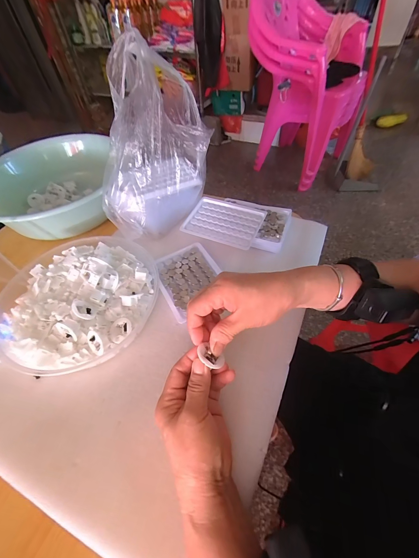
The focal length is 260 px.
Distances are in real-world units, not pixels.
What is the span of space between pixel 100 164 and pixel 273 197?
133.3 cm

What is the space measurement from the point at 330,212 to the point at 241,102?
4.035 ft

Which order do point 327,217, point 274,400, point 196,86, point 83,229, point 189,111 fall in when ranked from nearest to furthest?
point 274,400 < point 189,111 < point 83,229 < point 327,217 < point 196,86

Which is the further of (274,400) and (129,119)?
(129,119)

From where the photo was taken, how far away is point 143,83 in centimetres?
32.7

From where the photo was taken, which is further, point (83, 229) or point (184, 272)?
point (83, 229)

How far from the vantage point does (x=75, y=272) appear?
0.40 m

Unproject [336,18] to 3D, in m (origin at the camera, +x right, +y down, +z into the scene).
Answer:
(0.723, -1.482, 1.445)

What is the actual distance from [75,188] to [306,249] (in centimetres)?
53.4

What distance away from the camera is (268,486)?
2.684 ft

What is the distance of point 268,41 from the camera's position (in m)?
1.38

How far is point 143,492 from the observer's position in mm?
255

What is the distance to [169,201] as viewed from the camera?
44.1cm

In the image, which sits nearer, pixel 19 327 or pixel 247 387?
pixel 247 387

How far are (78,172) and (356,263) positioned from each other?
2.044 ft

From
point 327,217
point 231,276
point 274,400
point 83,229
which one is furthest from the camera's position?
point 327,217

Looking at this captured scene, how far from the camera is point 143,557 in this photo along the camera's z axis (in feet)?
0.73

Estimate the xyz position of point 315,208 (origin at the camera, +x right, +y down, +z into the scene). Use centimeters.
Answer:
(67.5, -45.1, 164.4)

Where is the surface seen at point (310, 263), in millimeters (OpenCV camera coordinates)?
(190, -30, 485)

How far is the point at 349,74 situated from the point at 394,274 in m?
2.14

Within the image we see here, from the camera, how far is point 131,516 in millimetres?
241

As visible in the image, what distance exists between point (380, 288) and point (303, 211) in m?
1.50

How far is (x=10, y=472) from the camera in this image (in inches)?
10.20
